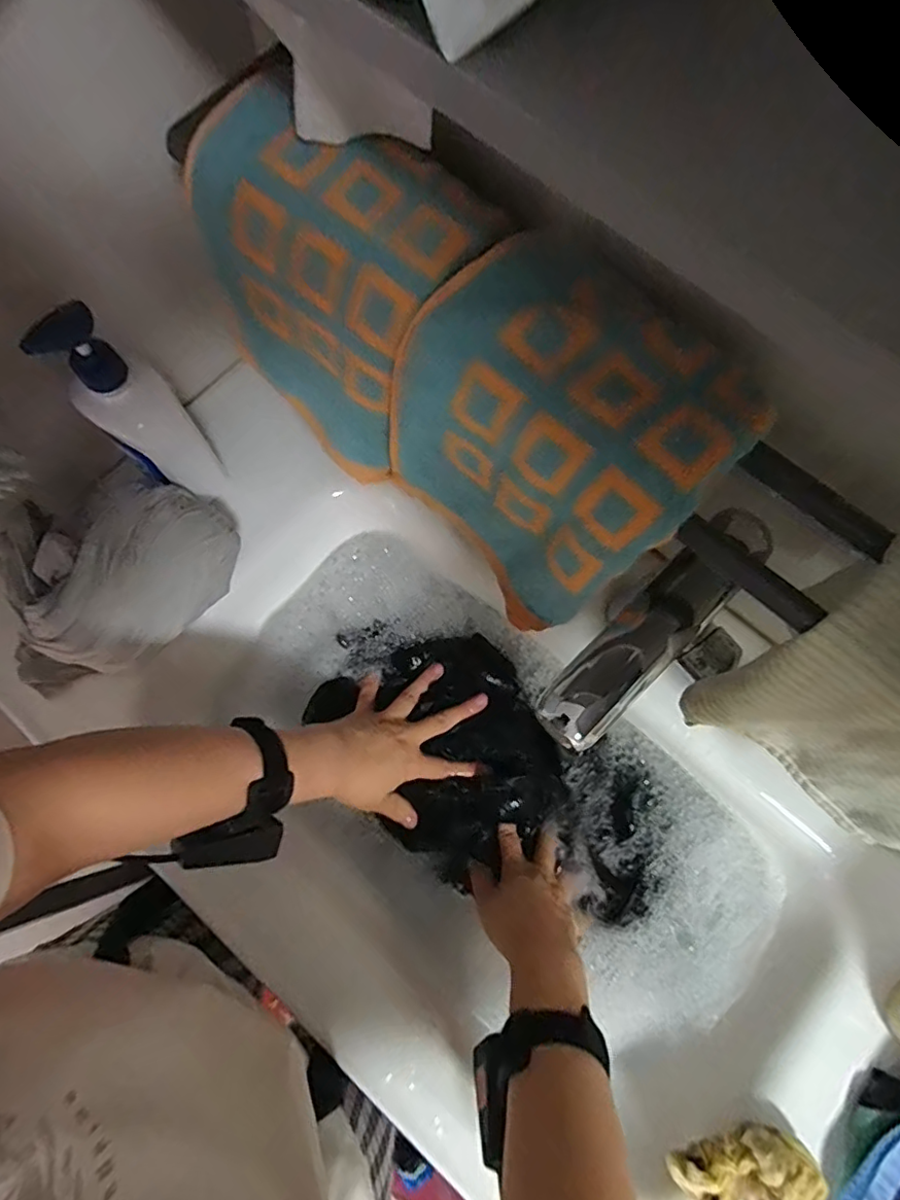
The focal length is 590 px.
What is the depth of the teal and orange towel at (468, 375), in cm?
34.9
